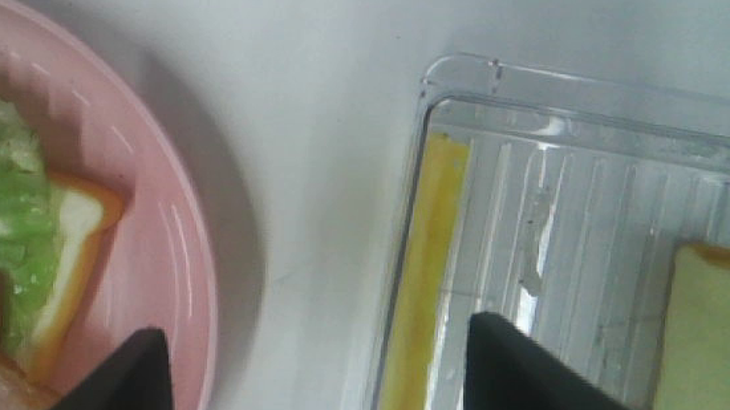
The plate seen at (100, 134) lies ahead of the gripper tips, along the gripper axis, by twelve centimetres.
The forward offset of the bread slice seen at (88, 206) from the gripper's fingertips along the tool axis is ten centimetres.
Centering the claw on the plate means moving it seven centimetres to the left and one centimetre up.
